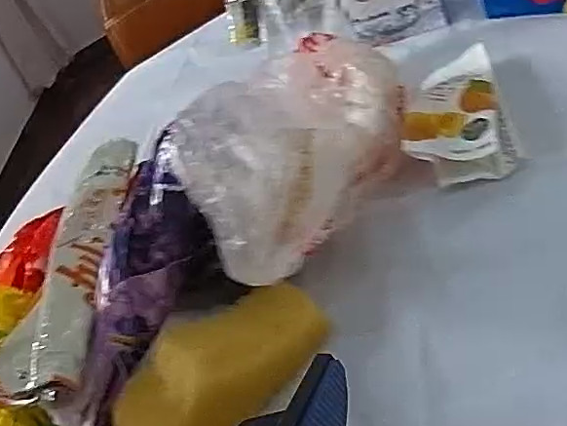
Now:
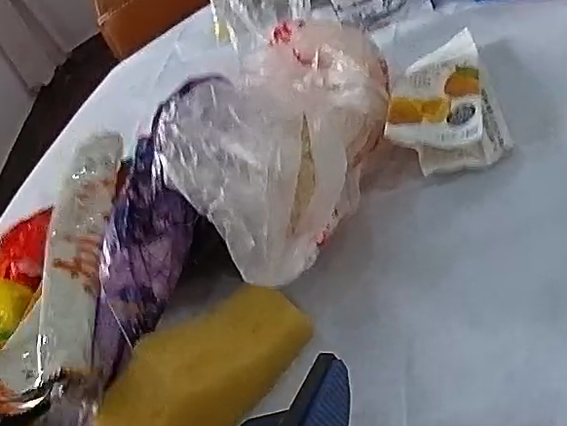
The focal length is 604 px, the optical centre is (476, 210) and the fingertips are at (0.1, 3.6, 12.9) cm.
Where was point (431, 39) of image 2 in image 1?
[444, 54]
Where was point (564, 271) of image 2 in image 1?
out of view
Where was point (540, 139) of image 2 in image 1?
[551, 152]
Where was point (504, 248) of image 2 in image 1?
[514, 255]
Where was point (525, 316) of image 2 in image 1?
[534, 321]
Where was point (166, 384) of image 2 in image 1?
[190, 373]
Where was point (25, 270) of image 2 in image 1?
[39, 268]
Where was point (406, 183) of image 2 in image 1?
[420, 191]
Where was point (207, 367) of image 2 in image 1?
[231, 357]
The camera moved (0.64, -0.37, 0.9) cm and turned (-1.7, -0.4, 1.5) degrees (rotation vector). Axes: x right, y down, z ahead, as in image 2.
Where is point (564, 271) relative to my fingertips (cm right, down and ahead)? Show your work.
In image 1: out of view, so can't triangulate
Depth ≈ 18.1 cm
Right of the camera = (x - centre x) × depth / focal length = (564 - 476) × 18.1 / 604 = 2.6 cm
Down from the camera = (y - centre y) × depth / focal length = (271 - 210) × 18.1 / 604 = 1.8 cm
Offset = (right, down, depth) - fingertips = (2.6, 1.8, 18.1) - (0.1, 3.6, 12.9) = (2.5, -1.8, 5.2) cm
Between the fingers? no
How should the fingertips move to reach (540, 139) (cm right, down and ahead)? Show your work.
In image 1: (551, 152)
Lens distortion: small
With the camera's turn undone = (551, 152) rotated by (1.7, 0.4, -1.5) degrees = (554, 132)
Shift in x = 554 - 540 = 14 px
Pixels from centre = 554 - 476 = 78 px
Depth = (focal length × move right - pixels from centre × move ahead) / shift = (604 × 0.64 - 78 × 0.9) / 14 = (386.56 - 70.2) / 14 = 316.36 / 14 = 22.6 cm
Right of the camera = (x - centre x) × depth / focal length = (540 - 476) × 22.6 / 604 = 2.4 cm
Down from the camera = (y - centre y) × depth / focal length = (139 - 210) × 22.6 / 604 = -2.7 cm
Offset = (right, down, depth) - fingertips = (2.4, -2.7, 22.6) - (0.1, 3.6, 12.9) = (2.3, -6.3, 9.7) cm
Between the fingers? no
